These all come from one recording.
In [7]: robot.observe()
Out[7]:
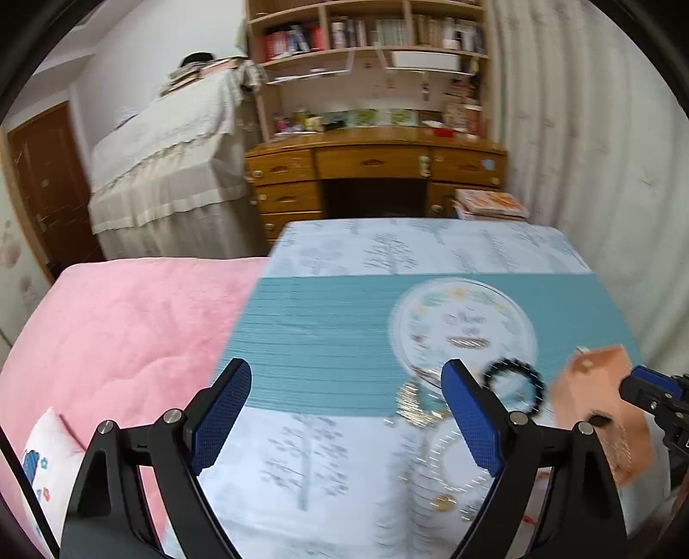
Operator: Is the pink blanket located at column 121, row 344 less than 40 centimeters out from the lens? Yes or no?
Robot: no
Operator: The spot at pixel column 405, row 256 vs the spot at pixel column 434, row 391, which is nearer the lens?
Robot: spot at pixel column 434, row 391
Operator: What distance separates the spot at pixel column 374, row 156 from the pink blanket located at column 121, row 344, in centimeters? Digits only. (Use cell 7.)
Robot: 113.2
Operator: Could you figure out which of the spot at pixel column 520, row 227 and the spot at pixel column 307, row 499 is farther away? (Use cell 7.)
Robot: spot at pixel column 520, row 227
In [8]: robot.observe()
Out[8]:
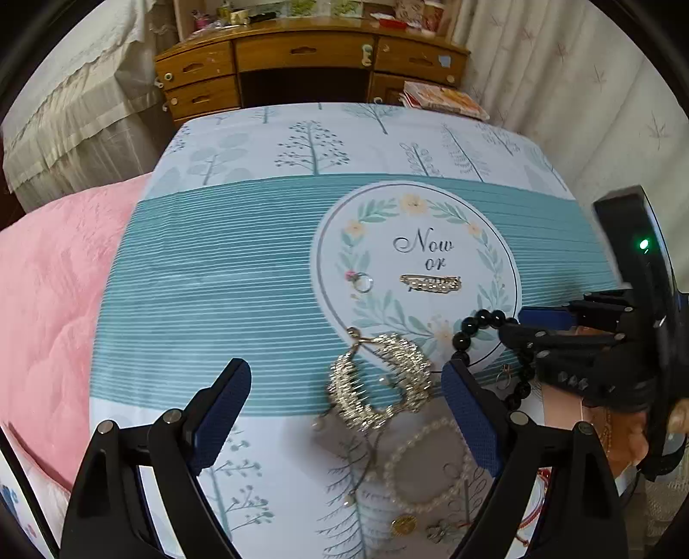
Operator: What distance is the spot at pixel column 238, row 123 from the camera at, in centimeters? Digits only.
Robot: 31.1
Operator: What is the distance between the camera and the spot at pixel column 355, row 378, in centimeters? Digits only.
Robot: 17.9
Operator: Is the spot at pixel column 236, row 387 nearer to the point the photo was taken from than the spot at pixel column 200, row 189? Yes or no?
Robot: yes
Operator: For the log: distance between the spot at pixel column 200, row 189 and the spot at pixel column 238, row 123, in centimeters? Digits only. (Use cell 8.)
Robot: 14.7
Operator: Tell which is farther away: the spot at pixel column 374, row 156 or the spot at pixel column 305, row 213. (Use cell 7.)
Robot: spot at pixel column 305, row 213
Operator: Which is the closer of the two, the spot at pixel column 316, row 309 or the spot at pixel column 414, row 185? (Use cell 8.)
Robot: spot at pixel column 316, row 309
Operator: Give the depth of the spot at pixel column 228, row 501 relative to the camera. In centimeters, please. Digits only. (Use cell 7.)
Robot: 18.7
